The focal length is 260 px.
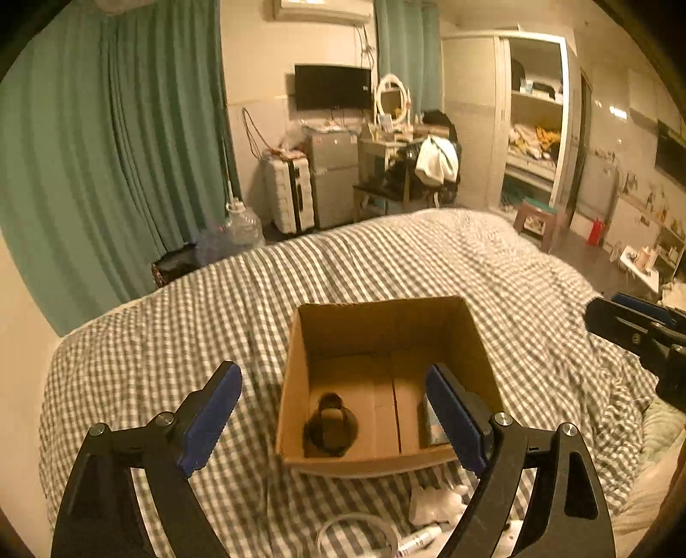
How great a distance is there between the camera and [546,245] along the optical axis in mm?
1547

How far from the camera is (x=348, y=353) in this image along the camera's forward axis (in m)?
0.375

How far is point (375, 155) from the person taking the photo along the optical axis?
2.020m

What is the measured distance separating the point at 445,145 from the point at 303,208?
113.7 centimetres

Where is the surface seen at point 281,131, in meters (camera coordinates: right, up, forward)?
(-0.435, 1.359, 1.886)

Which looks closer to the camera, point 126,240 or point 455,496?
point 455,496

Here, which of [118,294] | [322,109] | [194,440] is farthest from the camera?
[322,109]

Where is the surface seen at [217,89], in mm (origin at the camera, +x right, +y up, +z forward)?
(-919, 1623, 1474)

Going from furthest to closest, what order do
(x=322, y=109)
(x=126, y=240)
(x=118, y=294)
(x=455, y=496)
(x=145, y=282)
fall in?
1. (x=322, y=109)
2. (x=145, y=282)
3. (x=126, y=240)
4. (x=118, y=294)
5. (x=455, y=496)

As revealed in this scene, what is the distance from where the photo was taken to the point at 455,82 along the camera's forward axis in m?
1.936

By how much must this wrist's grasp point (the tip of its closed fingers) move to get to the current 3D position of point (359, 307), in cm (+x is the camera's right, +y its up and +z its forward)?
(3.3, 1.9, 19.0)

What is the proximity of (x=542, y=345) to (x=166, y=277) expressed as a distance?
213.8cm

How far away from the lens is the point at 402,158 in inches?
54.38

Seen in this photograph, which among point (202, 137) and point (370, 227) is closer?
point (370, 227)

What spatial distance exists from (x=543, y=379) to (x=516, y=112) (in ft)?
9.394

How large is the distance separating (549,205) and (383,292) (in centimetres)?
229.0

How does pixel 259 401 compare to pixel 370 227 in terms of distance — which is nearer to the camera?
pixel 259 401

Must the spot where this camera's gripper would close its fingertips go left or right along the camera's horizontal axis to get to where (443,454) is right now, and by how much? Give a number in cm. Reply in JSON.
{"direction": "right", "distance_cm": 10.2}

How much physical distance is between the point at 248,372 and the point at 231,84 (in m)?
2.203

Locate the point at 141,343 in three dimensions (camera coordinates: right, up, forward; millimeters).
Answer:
(-358, -92, 394)

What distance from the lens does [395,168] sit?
1.601 m

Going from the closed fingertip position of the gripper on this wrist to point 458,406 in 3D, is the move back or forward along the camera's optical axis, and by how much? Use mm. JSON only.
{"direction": "back", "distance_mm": 48}

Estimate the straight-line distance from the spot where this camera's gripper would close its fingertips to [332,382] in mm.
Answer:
239

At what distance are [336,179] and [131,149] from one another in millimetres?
1717

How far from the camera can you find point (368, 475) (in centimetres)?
23.0

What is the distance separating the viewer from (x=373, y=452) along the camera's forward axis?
11.00 inches

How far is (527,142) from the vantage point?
1.776m
